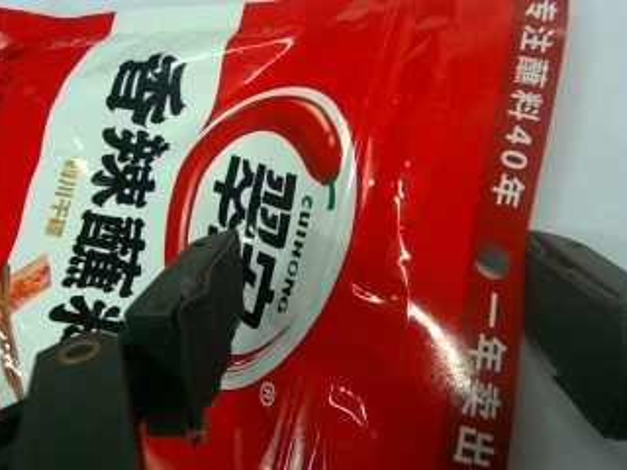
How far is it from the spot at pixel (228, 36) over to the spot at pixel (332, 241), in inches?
I get 3.3 in.
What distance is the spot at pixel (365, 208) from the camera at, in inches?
Somewhere near 4.3 in.
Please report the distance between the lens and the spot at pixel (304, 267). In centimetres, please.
I'd say 11.2 cm.
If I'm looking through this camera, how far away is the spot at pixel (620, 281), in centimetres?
I'd say 6.8 cm.
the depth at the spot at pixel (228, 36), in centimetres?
Looks like 14.4 cm.
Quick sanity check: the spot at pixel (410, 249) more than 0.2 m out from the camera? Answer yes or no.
no
